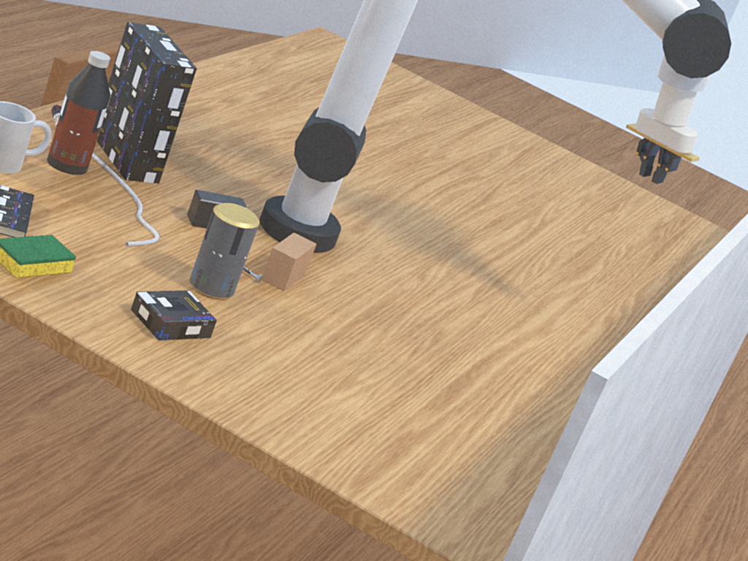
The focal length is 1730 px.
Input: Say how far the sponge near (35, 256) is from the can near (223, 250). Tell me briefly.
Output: Estimated: 0.26 meters.
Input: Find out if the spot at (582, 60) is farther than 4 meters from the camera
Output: yep
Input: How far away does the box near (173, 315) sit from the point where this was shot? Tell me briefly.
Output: Maybe 2.26 meters.
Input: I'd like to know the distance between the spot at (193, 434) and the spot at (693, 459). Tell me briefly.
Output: About 1.42 meters, straight-line.
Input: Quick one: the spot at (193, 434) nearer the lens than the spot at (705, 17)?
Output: nope
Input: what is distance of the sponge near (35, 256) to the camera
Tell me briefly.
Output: Depth: 2.28 meters.
